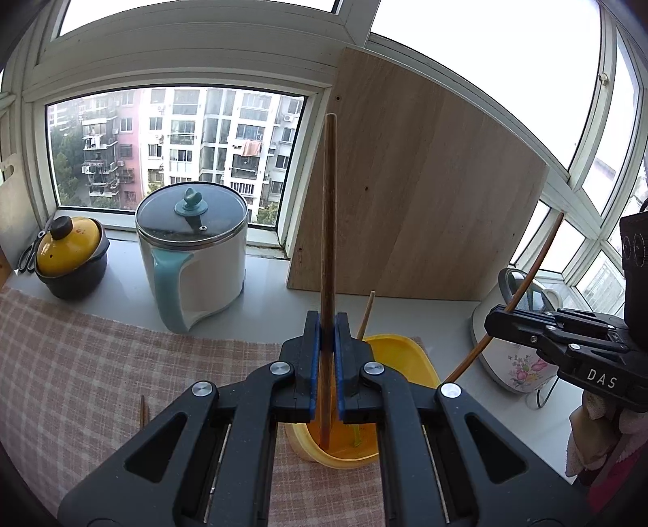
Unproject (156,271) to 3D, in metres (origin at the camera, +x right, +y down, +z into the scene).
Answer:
(-0.187, 0.017, 0.230)

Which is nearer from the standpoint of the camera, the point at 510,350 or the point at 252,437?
the point at 252,437

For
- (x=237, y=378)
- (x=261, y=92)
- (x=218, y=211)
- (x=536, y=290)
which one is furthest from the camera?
(x=536, y=290)

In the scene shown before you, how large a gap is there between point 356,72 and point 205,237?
0.968 feet

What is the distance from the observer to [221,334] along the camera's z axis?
0.336m

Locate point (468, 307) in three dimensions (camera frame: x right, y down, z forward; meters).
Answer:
(0.363, 0.131, 0.547)

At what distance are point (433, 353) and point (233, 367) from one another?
348 millimetres

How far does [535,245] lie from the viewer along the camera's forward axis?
2.306 ft

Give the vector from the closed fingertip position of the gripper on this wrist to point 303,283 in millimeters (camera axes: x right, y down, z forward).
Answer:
(-39, 15, 316)

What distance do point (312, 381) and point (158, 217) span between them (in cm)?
30.6

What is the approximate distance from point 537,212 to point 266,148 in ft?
2.917

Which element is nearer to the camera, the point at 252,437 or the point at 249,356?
the point at 252,437

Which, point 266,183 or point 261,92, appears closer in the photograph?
point 261,92

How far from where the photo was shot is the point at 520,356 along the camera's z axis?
31.3 cm

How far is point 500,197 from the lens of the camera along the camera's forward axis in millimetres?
419

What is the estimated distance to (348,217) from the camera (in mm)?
393

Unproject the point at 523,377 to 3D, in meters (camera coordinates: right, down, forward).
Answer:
(0.369, 0.226, 0.311)

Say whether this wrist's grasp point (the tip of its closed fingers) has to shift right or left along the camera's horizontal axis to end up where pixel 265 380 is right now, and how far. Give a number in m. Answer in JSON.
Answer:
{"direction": "left", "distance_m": 0.019}

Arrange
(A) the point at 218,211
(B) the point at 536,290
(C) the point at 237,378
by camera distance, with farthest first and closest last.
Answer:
(B) the point at 536,290 > (A) the point at 218,211 > (C) the point at 237,378

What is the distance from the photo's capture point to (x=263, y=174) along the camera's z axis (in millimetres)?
461

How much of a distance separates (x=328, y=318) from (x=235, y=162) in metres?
0.423

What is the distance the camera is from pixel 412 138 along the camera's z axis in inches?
13.30

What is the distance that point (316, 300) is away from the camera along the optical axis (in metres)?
0.448

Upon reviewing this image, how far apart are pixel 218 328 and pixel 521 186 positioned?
2.157 feet

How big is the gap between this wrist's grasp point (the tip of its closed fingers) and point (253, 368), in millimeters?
236

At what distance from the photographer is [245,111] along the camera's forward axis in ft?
1.225

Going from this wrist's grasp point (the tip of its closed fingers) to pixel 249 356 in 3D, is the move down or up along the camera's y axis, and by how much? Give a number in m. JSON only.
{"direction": "down", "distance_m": 0.107}
